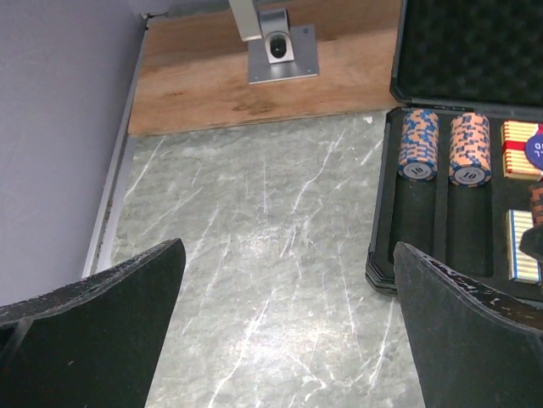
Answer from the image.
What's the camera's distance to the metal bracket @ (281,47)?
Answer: 49 cm
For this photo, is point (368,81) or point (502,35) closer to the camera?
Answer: Point (502,35)
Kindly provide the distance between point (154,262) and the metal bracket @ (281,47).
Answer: 43 cm
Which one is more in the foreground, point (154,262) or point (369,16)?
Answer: Point (154,262)
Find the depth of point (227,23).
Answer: 58 cm
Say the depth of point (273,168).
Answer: 47 cm
